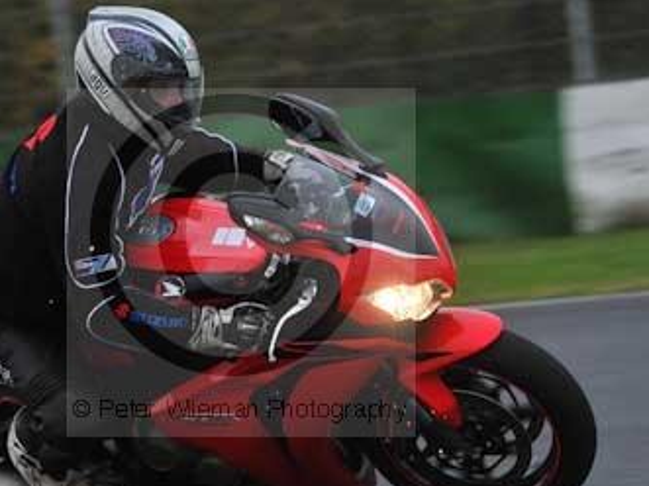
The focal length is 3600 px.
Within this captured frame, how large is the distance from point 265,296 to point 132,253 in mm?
436

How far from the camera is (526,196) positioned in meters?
22.6

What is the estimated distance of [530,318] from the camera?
1854 cm

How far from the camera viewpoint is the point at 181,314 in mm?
10929

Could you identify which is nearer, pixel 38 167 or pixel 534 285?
pixel 38 167

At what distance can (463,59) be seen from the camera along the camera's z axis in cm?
2321

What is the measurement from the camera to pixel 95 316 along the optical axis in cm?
1113

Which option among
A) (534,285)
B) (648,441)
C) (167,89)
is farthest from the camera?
(534,285)

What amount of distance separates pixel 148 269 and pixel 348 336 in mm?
641

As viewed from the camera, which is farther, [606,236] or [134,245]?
[606,236]

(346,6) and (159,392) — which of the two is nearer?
(159,392)

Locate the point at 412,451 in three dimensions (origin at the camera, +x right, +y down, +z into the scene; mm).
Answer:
(282, 668, 11522)

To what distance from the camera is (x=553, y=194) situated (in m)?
22.6

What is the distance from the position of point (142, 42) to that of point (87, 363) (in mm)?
1196

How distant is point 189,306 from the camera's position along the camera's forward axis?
35.8ft

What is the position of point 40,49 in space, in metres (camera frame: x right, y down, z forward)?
(-1.85, -1.26, 23.44)

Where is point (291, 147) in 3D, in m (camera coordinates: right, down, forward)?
(-0.10, -0.30, 11.24)

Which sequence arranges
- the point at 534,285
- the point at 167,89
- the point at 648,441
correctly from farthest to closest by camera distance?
the point at 534,285 → the point at 648,441 → the point at 167,89

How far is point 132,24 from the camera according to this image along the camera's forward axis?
35.5 ft

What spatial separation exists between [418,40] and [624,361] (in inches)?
281

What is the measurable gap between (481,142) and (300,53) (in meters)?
1.38

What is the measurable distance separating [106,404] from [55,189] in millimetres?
802

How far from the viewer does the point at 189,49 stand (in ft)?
35.5
